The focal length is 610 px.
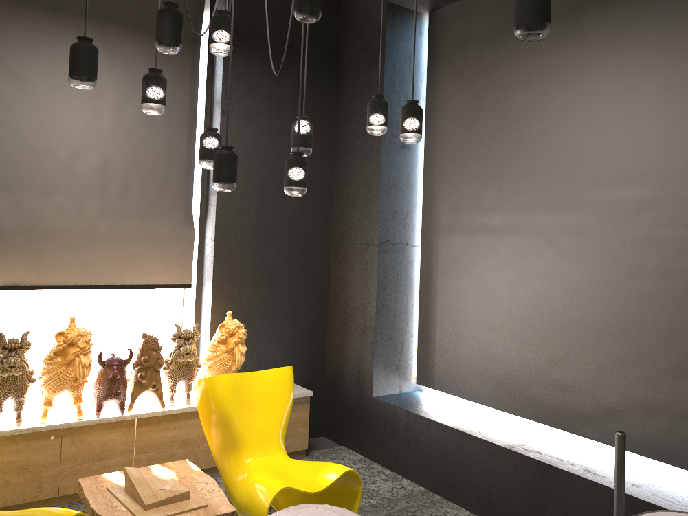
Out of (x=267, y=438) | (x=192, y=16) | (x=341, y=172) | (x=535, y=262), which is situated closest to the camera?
(x=267, y=438)

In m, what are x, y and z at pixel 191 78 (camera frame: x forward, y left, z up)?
(4.87, 1.24, 1.46)

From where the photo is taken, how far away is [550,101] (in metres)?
4.05

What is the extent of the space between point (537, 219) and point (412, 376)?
1773 mm

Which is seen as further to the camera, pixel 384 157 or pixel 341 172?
pixel 341 172

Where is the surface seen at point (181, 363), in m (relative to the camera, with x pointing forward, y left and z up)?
(4.31, 1.14, -0.73)

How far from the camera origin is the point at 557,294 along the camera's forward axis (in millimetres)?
4015

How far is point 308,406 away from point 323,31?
322 centimetres

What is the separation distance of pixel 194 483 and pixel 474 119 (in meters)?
3.18

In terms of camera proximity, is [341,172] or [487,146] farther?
[341,172]

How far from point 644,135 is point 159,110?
1166 inches

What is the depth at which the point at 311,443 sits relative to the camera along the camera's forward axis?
208 inches

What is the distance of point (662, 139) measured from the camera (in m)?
3.43

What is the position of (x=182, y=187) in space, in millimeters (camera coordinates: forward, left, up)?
(4868, 1300, 565)

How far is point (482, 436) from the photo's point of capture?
4020 millimetres

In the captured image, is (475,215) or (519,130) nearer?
(519,130)

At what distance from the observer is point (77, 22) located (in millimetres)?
4348

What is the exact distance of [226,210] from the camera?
486 centimetres

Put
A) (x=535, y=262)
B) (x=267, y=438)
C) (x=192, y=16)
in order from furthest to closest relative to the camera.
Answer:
1. (x=192, y=16)
2. (x=535, y=262)
3. (x=267, y=438)

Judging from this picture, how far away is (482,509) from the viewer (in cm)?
397

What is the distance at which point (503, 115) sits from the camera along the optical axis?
4385 millimetres

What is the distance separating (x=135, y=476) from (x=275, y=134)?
2855 mm

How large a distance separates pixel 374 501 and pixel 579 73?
3116 millimetres
